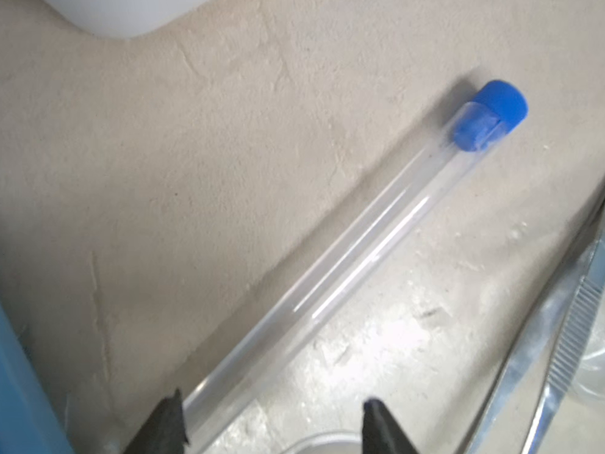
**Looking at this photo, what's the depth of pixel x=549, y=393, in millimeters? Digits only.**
158

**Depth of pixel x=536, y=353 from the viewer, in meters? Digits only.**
0.155

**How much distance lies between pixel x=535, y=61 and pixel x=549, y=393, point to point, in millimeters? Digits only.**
110

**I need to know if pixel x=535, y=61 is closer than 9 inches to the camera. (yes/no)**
yes

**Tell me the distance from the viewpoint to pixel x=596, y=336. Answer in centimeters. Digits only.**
15.9

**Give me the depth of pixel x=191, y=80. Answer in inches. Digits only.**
4.7

